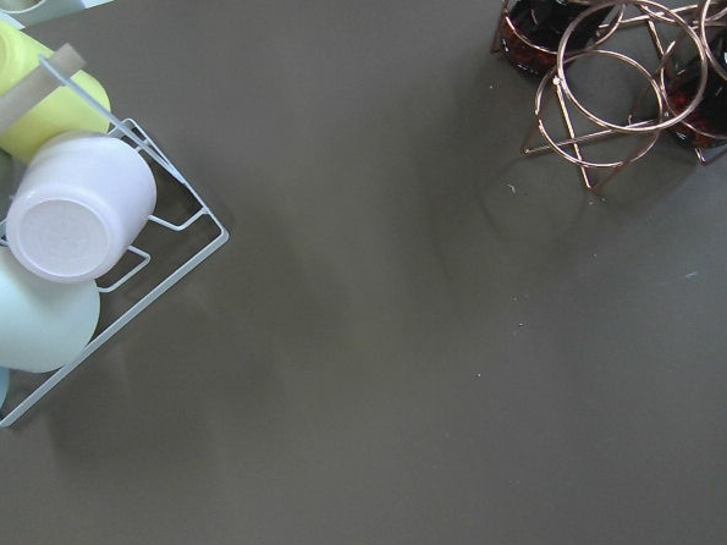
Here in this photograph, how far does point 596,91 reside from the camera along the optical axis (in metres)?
0.455

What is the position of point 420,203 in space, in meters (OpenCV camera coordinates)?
(0.045, -0.054, 0.446)

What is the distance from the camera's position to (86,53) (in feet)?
1.604

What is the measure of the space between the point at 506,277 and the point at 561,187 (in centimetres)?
8.4

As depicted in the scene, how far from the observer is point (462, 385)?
16.50 inches

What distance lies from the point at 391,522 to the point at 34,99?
1.142 feet

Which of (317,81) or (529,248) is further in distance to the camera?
(317,81)

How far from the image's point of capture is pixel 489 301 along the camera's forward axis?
429mm

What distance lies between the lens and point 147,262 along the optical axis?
0.447 metres

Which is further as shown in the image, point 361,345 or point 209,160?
point 209,160

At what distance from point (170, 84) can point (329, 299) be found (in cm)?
22.8

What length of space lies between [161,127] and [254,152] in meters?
0.082

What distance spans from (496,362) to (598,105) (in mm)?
220

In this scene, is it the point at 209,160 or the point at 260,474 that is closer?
the point at 260,474

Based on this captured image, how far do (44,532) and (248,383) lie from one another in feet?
0.611

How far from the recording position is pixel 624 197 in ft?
1.434

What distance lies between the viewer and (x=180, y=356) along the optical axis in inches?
17.20

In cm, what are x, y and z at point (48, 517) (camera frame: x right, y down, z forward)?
(-23.5, 18.3, 42.1)

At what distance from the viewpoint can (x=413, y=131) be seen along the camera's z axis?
45.7 centimetres

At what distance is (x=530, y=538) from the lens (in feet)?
1.303

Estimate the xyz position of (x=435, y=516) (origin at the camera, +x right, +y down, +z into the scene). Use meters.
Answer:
(0.051, 0.174, 0.404)
